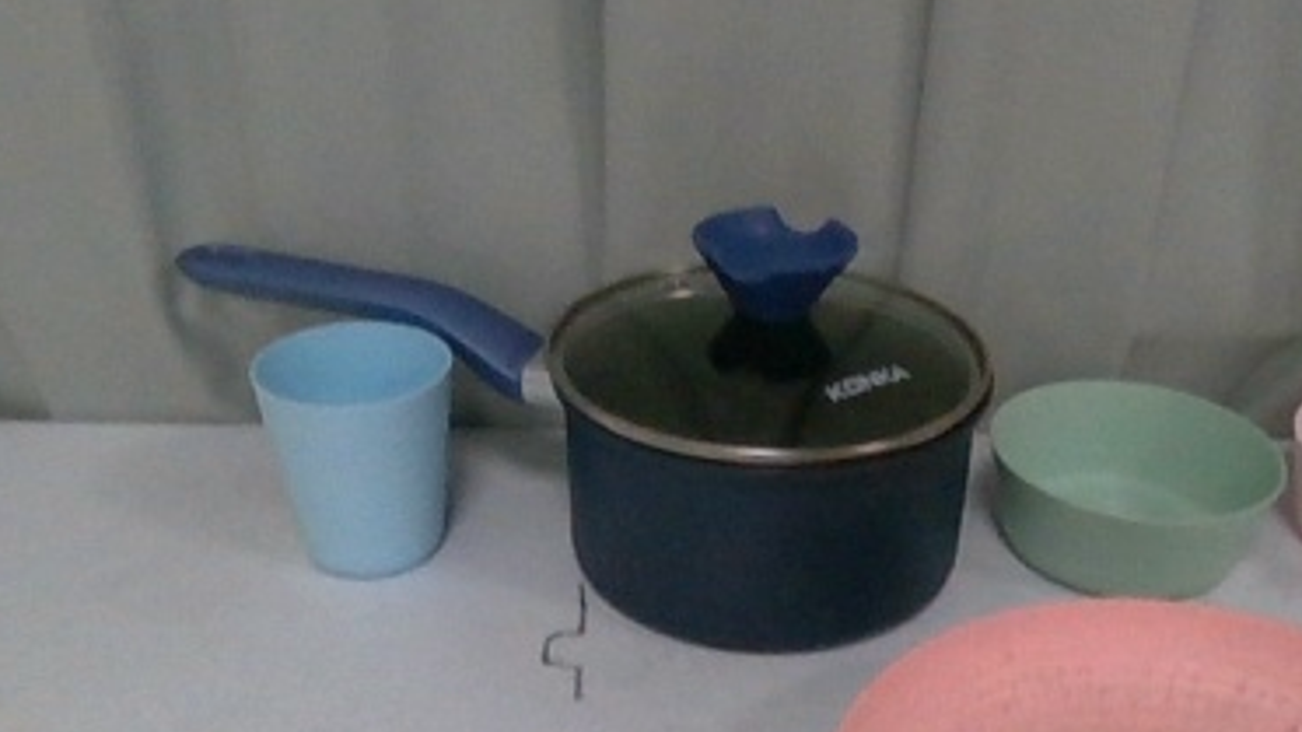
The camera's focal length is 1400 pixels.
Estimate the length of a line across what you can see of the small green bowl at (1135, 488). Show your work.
Actual span ≈ 11.1 cm
Edge pixels: (999, 481), (1279, 495)
Apparent span = sqrt((1279 - 999)^2 + (495 - 481)^2) = 280 px
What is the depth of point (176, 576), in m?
0.562
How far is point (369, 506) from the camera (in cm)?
54.1
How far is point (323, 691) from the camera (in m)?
0.504
